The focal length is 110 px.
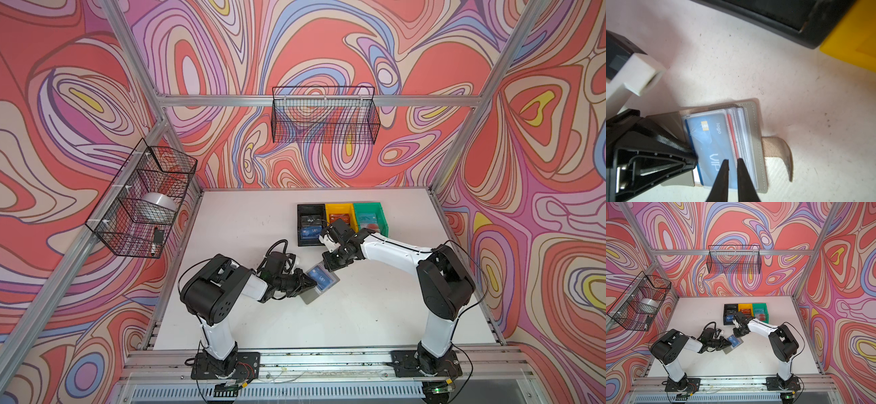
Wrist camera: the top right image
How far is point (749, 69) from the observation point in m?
0.119

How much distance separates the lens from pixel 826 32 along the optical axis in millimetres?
71

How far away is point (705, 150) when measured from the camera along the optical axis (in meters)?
0.137

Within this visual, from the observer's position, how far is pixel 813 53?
0.107 meters

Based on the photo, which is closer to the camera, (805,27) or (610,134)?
(805,27)

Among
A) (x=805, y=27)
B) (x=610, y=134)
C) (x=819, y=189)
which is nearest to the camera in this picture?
(x=805, y=27)

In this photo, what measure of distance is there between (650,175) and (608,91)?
9.5cm

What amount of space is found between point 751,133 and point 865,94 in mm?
106

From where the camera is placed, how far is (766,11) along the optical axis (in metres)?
0.080

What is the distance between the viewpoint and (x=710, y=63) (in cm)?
12.6

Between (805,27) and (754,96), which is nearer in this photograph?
(805,27)

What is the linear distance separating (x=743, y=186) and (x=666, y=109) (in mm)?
140

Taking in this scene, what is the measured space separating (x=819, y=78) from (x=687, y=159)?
0.528 ft

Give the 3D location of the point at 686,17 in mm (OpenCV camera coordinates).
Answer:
(-62, -89, 124)

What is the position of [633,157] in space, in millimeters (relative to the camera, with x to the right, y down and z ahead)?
(-102, 50, 101)

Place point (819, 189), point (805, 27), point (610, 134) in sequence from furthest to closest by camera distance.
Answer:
1. point (819, 189)
2. point (610, 134)
3. point (805, 27)

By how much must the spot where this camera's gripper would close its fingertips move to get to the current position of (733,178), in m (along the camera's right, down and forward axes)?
(-0.002, 0.039, 0.045)

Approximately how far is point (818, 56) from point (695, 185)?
0.705 ft

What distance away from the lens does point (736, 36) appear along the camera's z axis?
116 millimetres

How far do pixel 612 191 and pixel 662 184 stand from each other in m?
0.100

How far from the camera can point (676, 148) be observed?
0.128 metres

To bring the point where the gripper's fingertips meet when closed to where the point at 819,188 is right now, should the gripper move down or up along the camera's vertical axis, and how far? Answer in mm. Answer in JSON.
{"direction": "down", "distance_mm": 37}

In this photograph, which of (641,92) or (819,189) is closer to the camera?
(641,92)

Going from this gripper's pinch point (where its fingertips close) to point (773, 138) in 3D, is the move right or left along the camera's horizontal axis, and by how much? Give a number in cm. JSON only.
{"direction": "right", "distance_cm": 4.3}

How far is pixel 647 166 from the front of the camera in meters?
0.129

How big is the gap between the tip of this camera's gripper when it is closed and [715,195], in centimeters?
3.6

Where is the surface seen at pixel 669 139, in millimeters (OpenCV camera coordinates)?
(-88, 45, 134)
